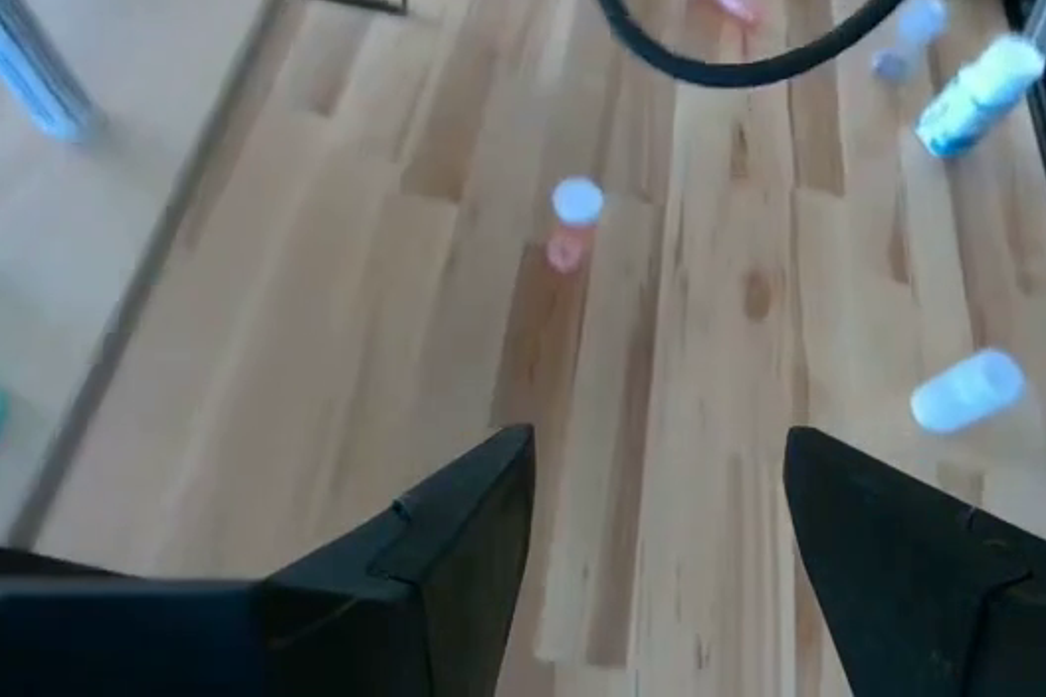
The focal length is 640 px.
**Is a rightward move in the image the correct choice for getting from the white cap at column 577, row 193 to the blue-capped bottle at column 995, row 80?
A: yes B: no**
A

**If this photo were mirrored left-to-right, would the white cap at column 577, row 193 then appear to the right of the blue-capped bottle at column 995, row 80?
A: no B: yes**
B

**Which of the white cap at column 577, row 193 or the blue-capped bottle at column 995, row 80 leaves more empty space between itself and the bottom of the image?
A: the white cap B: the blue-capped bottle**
B

